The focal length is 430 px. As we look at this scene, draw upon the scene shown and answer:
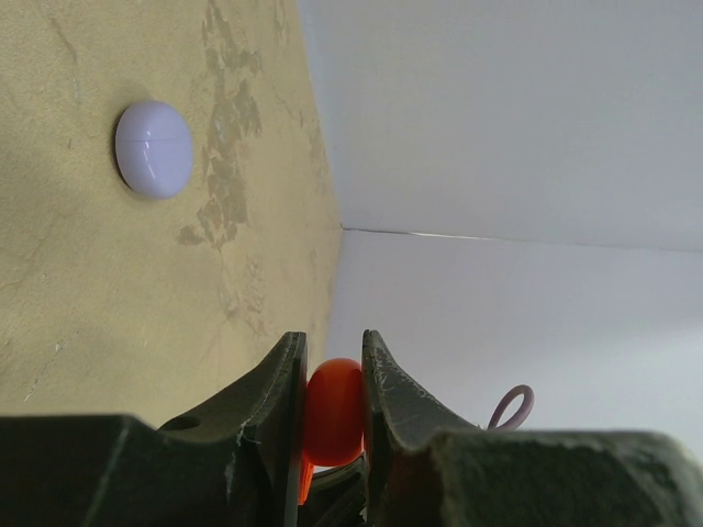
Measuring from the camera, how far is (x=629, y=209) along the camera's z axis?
79.4cm

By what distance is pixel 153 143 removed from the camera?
20.6 centimetres

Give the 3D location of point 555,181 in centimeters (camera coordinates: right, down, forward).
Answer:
(34.9, -15.1, 74.8)

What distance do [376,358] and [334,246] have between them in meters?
0.75

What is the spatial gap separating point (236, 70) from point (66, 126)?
188 mm

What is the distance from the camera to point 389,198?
33.30 inches

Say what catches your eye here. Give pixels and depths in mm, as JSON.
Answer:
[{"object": "red-orange case", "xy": [333, 412], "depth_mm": 118}]

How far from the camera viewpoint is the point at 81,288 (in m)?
0.19

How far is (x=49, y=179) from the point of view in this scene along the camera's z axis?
0.17 meters

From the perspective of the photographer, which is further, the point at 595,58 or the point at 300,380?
the point at 595,58

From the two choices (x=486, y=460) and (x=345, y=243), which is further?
(x=345, y=243)

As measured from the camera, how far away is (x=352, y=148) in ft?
2.38

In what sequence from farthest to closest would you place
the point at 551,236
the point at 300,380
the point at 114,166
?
the point at 551,236, the point at 114,166, the point at 300,380

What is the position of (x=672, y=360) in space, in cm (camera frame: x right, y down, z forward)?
(60.5, 17.9, 80.9)

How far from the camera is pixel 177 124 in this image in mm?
222

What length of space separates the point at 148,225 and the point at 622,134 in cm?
67.1

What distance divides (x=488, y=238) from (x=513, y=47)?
18.75 inches

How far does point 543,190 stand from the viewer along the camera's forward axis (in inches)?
30.48
